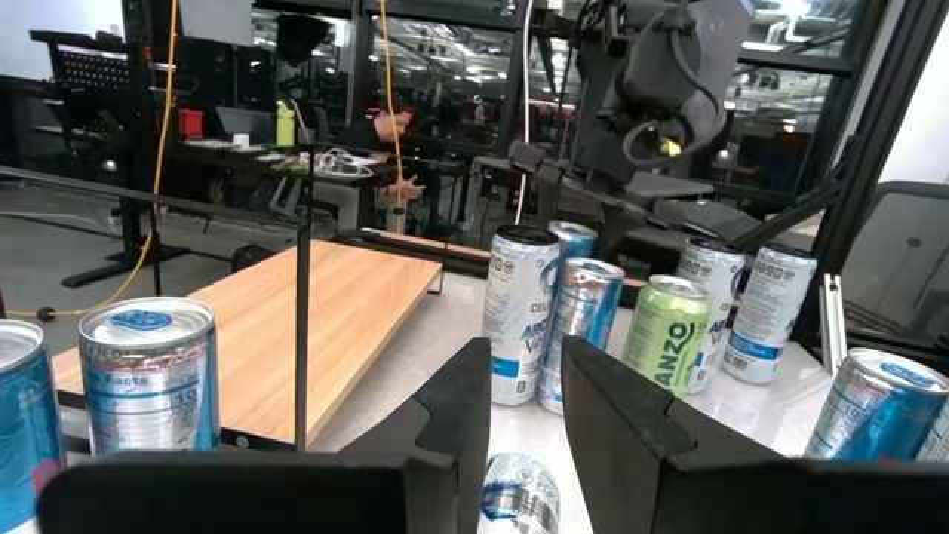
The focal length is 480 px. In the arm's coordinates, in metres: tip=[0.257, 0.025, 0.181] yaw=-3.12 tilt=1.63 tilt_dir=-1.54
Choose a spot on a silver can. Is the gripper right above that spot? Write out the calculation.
Silver can: pixel (525, 249)
Where the gripper would land: below the picture
Gap right in the picture ≈ 0.032 m
Gap up in the picture ≈ 0.269 m
Picture right, in the arm's axes = (cos(yaw), sin(yaw)) = (cos(-3.12), sin(-3.12)) = (-1.000, -0.022)
Picture up, in the arm's axes = (-sin(yaw), cos(yaw)) = (0.022, -1.000)
Move = gap right · picture right + gap up · picture up = 0.032 · (-1.000, -0.022) + 0.269 · (0.022, -1.000) = (-0.026, -0.270) m
Target = tip + move = (0.257, 0.025) + (-0.026, -0.270) = (0.231, -0.245) m
Distance to move = √((-0.026)² + (-0.270)²) = 0.271 m
Lined up (within 0.02 m)? 0.271 ≥ 0.02, so no
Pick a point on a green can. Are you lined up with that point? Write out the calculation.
Green can: pixel (670, 321)
Where the gripper would land: below the picture
Gap right in the picture ≈ 0.178 m
Gap up in the picture ≈ 0.299 m
Picture right, in the arm's axes = (cos(yaw), sin(yaw)) = (cos(-3.12), sin(-3.12)) = (-1.000, -0.022)
Picture up, in the arm's axes = (-sin(yaw), cos(yaw)) = (0.022, -1.000)
Move = gap right · picture right + gap up · picture up = 0.178 · (-1.000, -0.022) + 0.299 · (0.022, -1.000) = (-0.171, -0.303) m
Target = tip + move = (0.257, 0.025) + (-0.171, -0.303) = (0.086, -0.278) m
Distance to move = √((-0.171)² + (-0.303)²) = 0.348 m
Lined up (within 0.02 m)? 0.348 ≥ 0.02, so no
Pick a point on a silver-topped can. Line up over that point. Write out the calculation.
Silver-topped can: pixel (590, 279)
Where the gripper would land: below the picture
Gap right in the picture ≈ 0.091 m
Gap up in the picture ≈ 0.278 m
Picture right, in the arm's axes = (cos(yaw), sin(yaw)) = (cos(-3.12), sin(-3.12)) = (-1.000, -0.022)
Picture up, in the arm's axes = (-sin(yaw), cos(yaw)) = (0.022, -1.000)
Move = gap right · picture right + gap up · picture up = 0.091 · (-1.000, -0.022) + 0.278 · (0.022, -1.000) = (-0.085, -0.280) m
Target = tip + move = (0.257, 0.025) + (-0.085, -0.280) = (0.172, -0.255) m
Distance to move = √((-0.085)² + (-0.280)²) = 0.293 m
Lined up before the move (within 0.02 m)? 0.293 ≥ 0.02, so no
